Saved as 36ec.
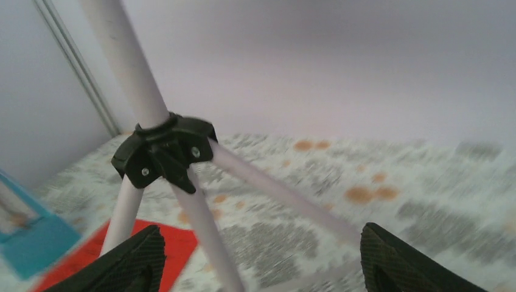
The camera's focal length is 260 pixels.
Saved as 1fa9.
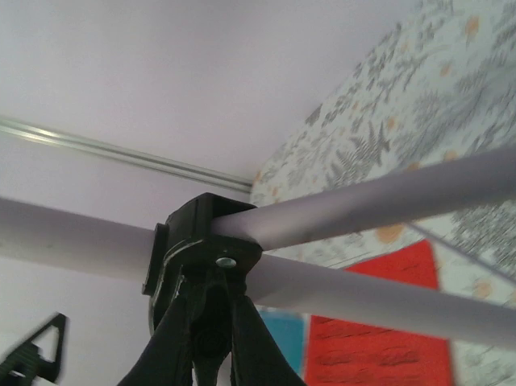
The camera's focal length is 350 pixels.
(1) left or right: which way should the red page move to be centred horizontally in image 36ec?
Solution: Right
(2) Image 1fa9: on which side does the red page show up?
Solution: Right
